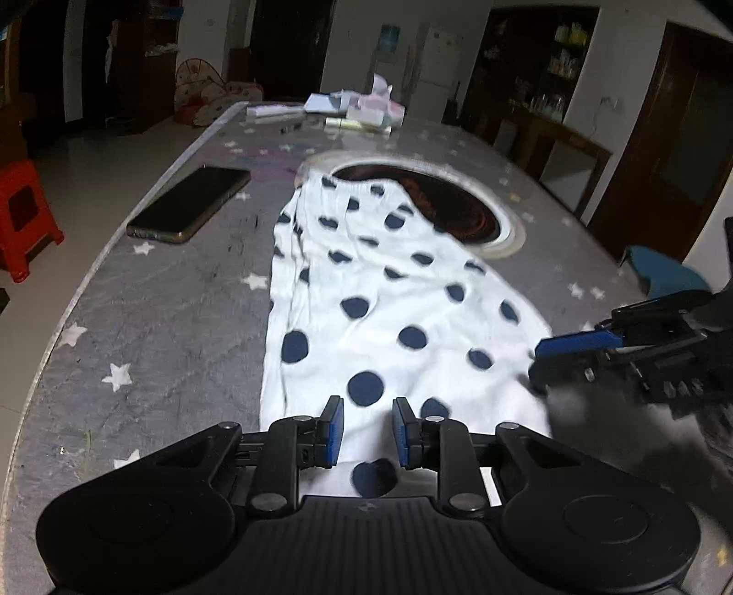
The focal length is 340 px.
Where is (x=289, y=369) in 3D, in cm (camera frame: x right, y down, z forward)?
(-4.5, 2.7, 19.1)

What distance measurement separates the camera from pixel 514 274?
1.107ft

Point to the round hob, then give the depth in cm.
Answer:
(458, 206), 44.4 cm

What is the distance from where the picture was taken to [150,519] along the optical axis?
0.147 feet

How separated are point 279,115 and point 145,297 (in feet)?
2.032

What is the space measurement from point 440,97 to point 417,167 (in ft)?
13.919

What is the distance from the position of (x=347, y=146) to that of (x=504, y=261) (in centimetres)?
35.4

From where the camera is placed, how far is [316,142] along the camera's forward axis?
526mm

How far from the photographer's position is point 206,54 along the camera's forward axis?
8.434ft

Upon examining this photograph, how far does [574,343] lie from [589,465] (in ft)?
0.499

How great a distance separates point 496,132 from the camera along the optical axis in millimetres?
3639

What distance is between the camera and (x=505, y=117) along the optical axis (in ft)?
6.609

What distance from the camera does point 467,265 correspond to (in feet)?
0.950

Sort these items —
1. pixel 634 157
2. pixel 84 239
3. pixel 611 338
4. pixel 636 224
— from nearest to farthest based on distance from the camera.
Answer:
pixel 611 338
pixel 84 239
pixel 634 157
pixel 636 224

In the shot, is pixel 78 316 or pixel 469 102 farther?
pixel 469 102

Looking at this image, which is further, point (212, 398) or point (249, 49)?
point (249, 49)

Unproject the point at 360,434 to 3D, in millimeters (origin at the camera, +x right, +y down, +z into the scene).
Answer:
(-4, 58, 169)

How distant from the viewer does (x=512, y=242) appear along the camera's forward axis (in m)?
0.394
